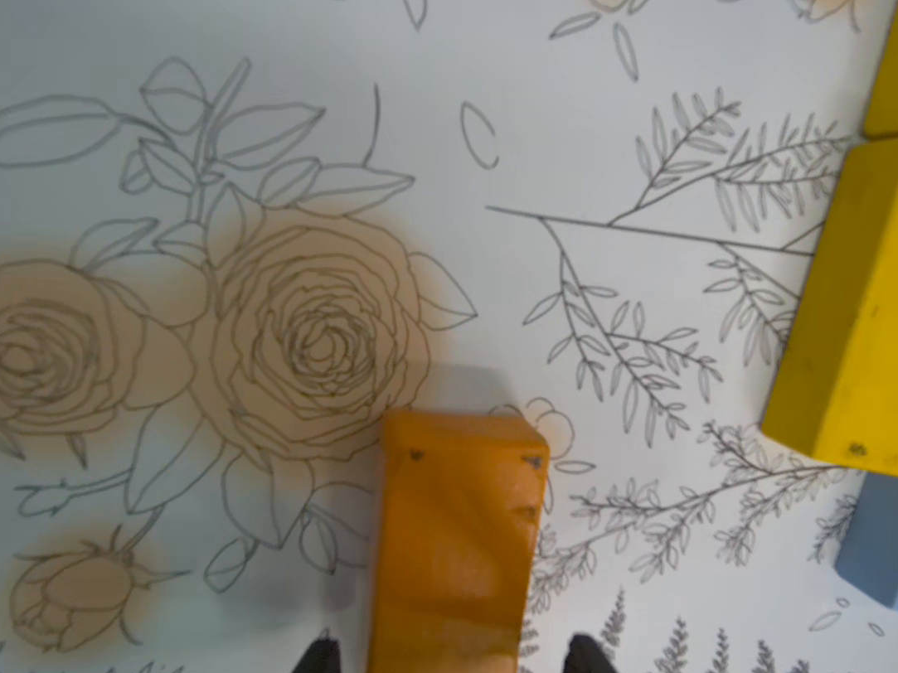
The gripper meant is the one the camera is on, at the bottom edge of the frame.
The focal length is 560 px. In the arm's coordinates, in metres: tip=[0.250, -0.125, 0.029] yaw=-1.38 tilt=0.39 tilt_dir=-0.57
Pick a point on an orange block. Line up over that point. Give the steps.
Orange block: pixel (453, 525)
Where the gripper would land: (442, 660)
Gap right in the picture ≈ 0.001 m
Gap up in the picture ≈ 0.023 m
Picture right, in the arm's axes = (cos(yaw), sin(yaw)) = (cos(-1.38), sin(-1.38)) = (0.190, -0.982)
Picture up, in the arm's axes = (-sin(yaw), cos(yaw)) = (0.982, 0.190)
Move = gap right × picture right + gap up × picture up = 0.001 × (0.190, -0.982) + 0.023 × (0.982, 0.190) = (0.023, 0.003) m
Target = tip + move = (0.250, -0.125) + (0.023, 0.003) = (0.273, -0.122) m
Length of the move = √(0.023² + 0.003²) = 0.023 m
Lined up to begin with (within 0.02 m)? 0.023 ≥ 0.02, so no
